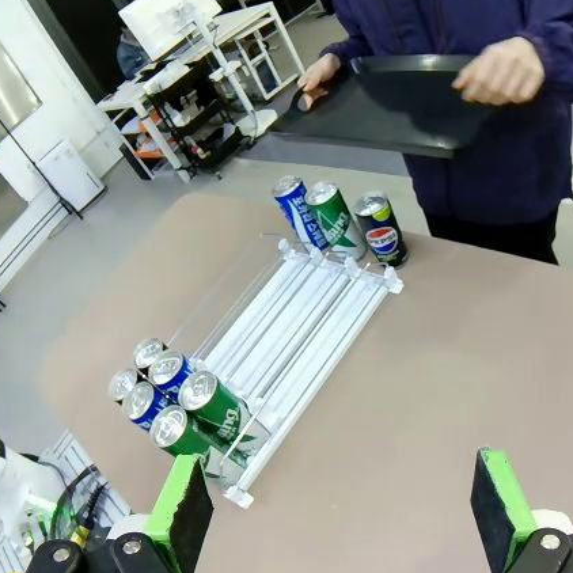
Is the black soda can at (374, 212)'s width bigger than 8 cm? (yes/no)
no
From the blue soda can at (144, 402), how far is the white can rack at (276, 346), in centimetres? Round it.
23
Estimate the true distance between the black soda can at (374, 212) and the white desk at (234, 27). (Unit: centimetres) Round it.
270
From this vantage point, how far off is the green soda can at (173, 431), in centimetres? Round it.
51
